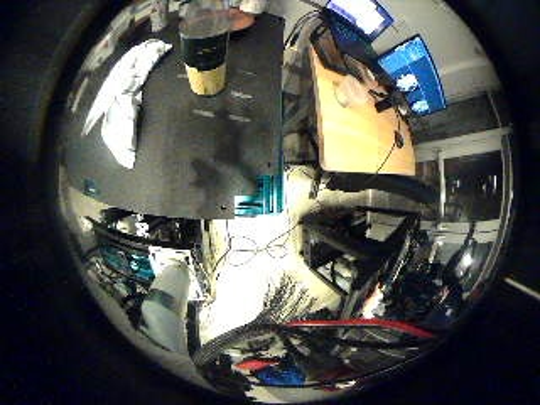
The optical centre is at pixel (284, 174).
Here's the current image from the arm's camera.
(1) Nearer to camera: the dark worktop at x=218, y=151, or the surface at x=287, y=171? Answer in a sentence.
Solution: I'd say the dark worktop at x=218, y=151.
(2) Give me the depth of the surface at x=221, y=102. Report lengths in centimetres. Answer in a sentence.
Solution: I'd say 24.0 cm.
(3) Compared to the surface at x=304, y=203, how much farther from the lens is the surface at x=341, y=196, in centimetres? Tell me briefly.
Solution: About 25.3 cm further away.
